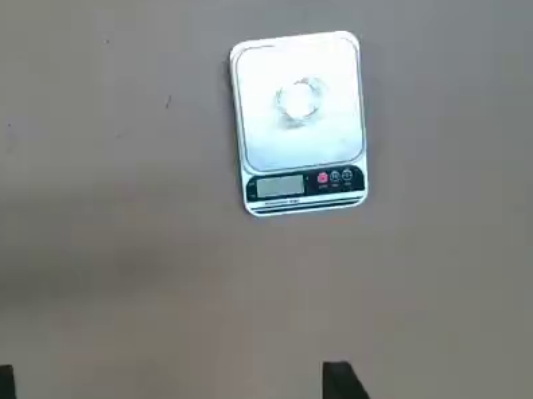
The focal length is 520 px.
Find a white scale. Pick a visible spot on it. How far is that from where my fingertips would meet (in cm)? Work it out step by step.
Where the fingertips would meet: at (173, 366), depth ≈ 15.6 cm
White scale: at (298, 86), depth ≈ 58.3 cm
Ahead = object depth - fingertip depth = 58.3 - 15.6 = 42.7 cm
Right of the fingertips ≈ 11.6 cm
Down from the fingertips ≈ -16.3 cm
Distance = √(ahead² + right² + down²) = √(42.7² + 11.6² + (-16.3)²) = 47.2 cm
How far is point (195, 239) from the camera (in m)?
0.642
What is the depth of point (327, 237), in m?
0.641
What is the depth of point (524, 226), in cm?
63.7
